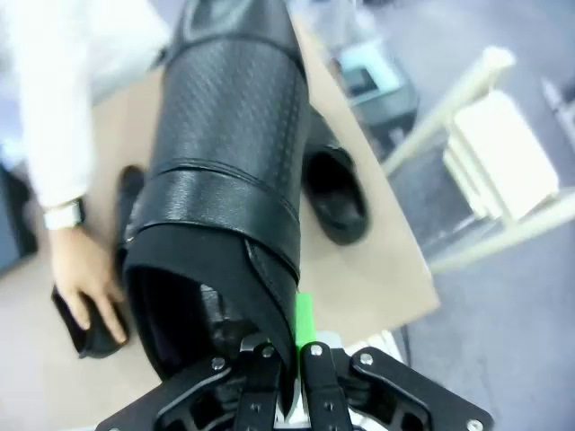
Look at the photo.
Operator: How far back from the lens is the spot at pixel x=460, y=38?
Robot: 1.44 meters.
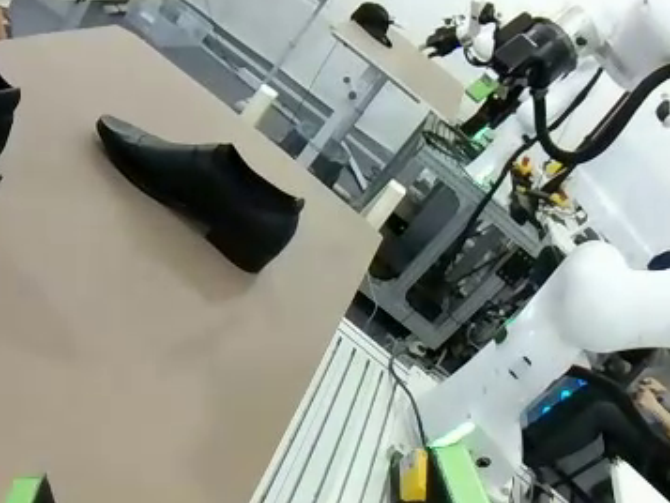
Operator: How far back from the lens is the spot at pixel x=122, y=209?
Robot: 0.73 meters.
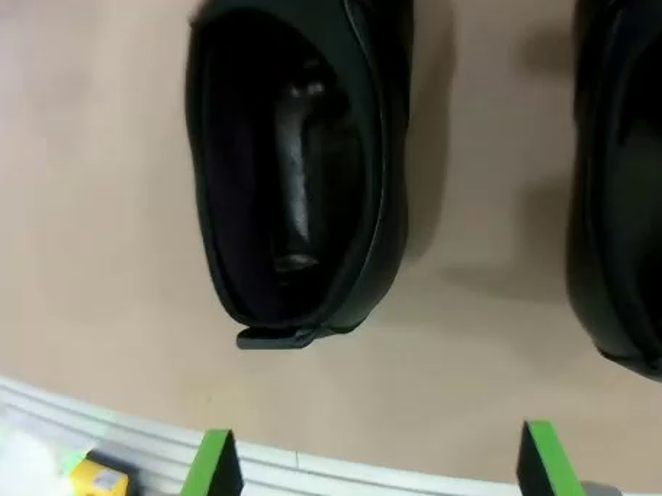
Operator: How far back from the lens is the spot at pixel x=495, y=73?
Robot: 0.21 meters.
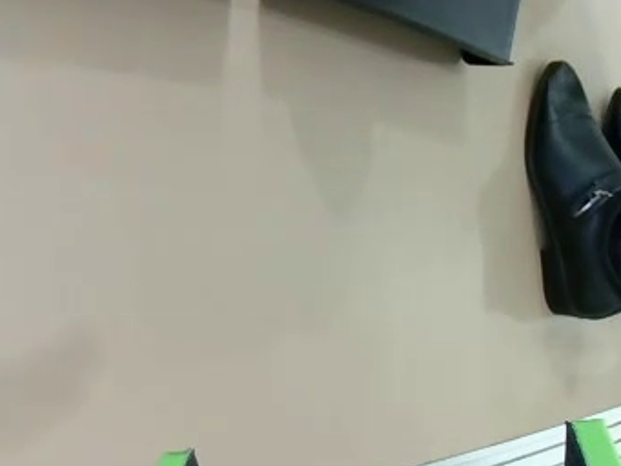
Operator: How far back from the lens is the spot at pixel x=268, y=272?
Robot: 0.47 meters.
